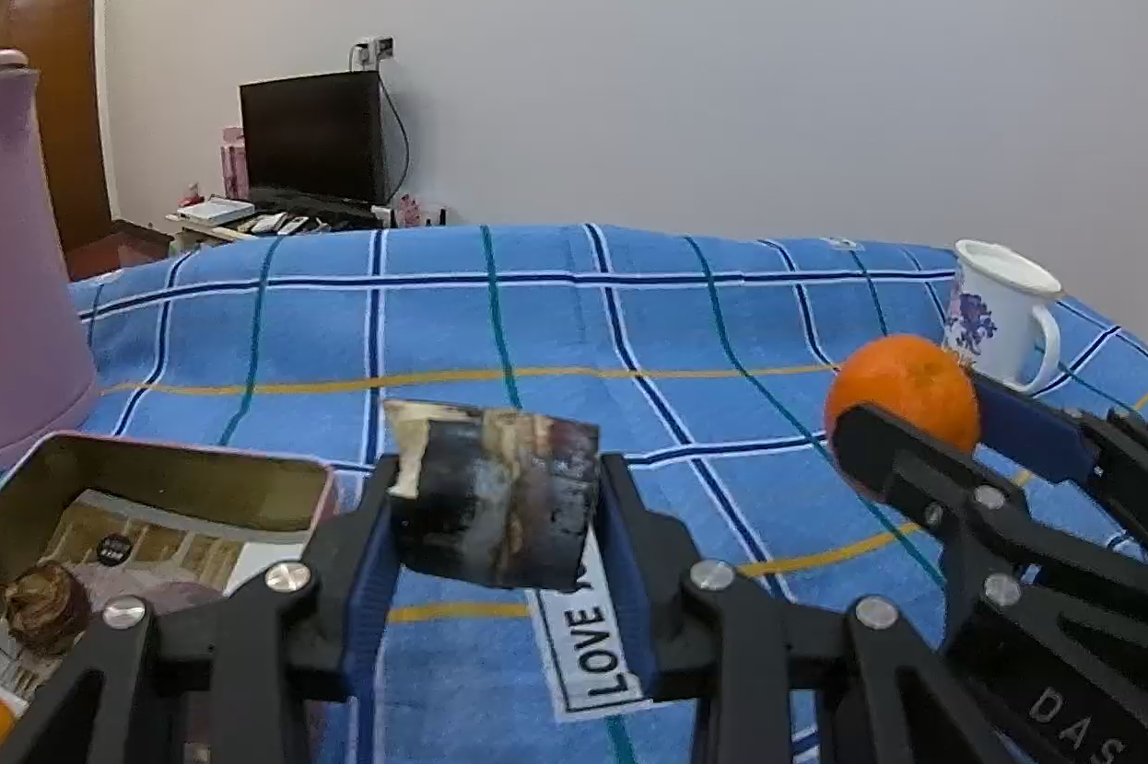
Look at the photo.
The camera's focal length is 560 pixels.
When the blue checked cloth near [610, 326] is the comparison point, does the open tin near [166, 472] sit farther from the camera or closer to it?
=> closer
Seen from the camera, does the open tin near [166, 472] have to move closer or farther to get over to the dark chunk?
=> closer
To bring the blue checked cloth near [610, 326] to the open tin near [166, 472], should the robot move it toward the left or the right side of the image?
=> left
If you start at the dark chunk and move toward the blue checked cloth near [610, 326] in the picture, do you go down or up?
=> up
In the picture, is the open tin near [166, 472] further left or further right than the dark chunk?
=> left
